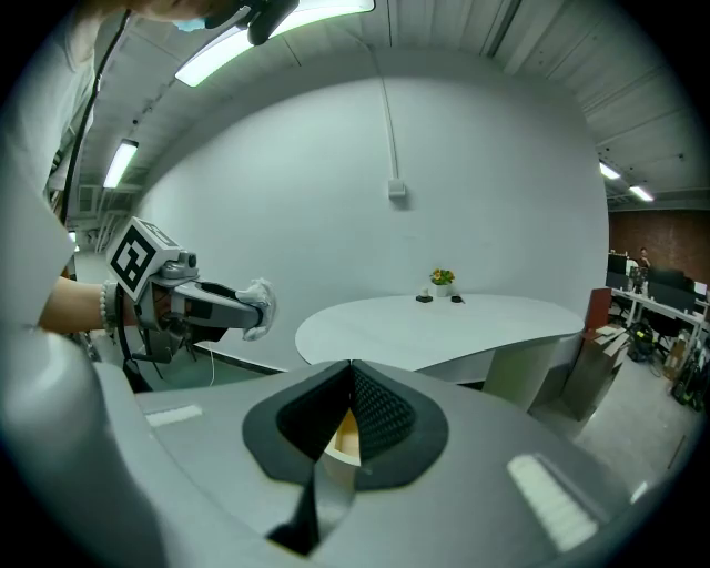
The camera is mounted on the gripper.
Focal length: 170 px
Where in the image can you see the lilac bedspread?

This image doesn't seem to have a lilac bedspread in it.

